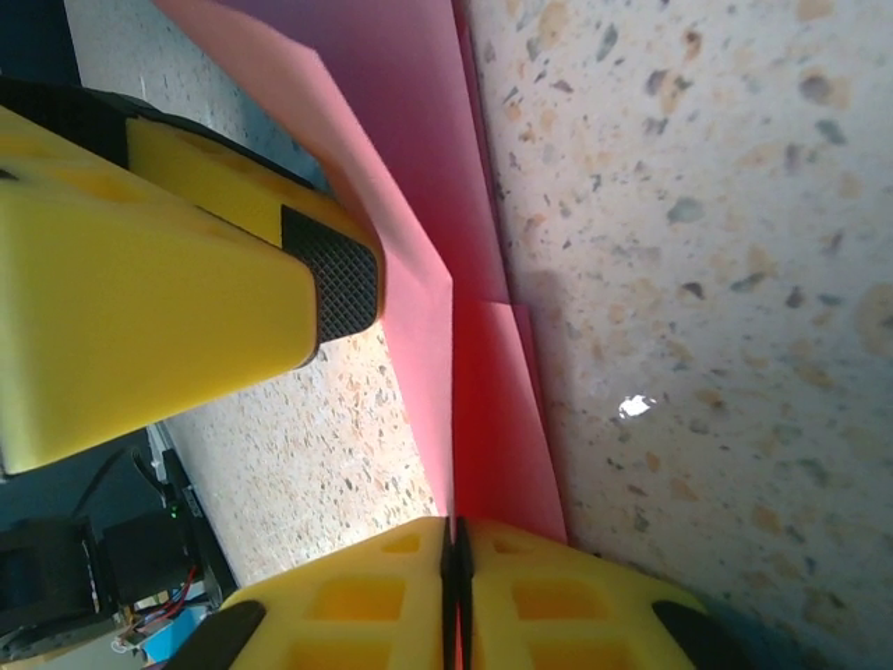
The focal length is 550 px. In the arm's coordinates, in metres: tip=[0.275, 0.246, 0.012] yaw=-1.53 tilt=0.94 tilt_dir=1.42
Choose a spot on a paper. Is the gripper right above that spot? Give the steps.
Paper: pixel (392, 55)
Spot straight below the gripper: (493, 525)
Gap right in the image ~ -0.016 m
Gap up in the image ~ 0.078 m
Image right, in the arm's axes = (cos(yaw), sin(yaw)) = (cos(-1.53), sin(-1.53)) = (0.041, -0.999)
Image up, in the arm's axes = (-sin(yaw), cos(yaw)) = (0.999, 0.041)
Move = gap right * image right + gap up * image up = -0.016 * (0.041, -0.999) + 0.078 * (0.999, 0.041) = (0.077, 0.019) m
Target = tip + move = (0.275, 0.246) + (0.077, 0.019) = (0.352, 0.265) m
Distance to move = sqrt(0.077**2 + 0.019**2) = 0.079 m
Lined up (within 0.02 m)? 0.079 >= 0.02, so no
